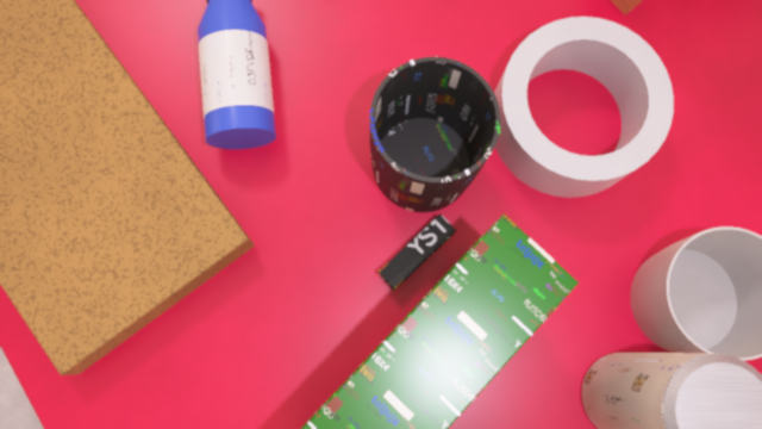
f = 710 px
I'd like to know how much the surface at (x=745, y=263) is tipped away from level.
87 deg
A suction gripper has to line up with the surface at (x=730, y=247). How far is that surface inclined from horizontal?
87 deg
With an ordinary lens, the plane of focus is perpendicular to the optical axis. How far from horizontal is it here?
11 deg
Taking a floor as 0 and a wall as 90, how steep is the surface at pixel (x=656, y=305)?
88 deg
